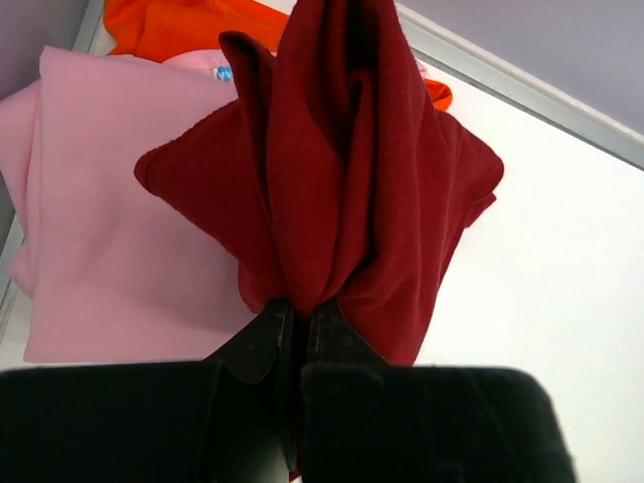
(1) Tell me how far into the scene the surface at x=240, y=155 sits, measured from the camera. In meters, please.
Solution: 0.119 meters
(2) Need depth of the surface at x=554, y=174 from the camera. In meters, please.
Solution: 0.388 meters
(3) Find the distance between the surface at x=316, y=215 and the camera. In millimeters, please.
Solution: 117 millimeters
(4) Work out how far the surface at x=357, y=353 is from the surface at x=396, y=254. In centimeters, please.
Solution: 5.1 centimeters
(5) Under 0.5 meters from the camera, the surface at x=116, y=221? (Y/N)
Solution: Y
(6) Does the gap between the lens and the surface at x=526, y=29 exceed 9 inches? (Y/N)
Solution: Y
